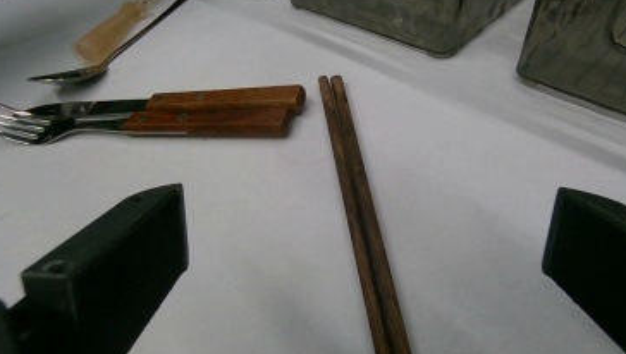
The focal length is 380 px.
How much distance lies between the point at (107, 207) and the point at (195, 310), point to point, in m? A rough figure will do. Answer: 0.08 m
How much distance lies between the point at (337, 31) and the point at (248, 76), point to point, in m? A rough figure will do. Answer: 0.07 m
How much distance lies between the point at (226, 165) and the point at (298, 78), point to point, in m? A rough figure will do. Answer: 0.08 m
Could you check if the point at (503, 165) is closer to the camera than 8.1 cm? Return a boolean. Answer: false
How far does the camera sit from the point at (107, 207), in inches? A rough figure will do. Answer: 7 in
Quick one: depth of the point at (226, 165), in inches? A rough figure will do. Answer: 8 in
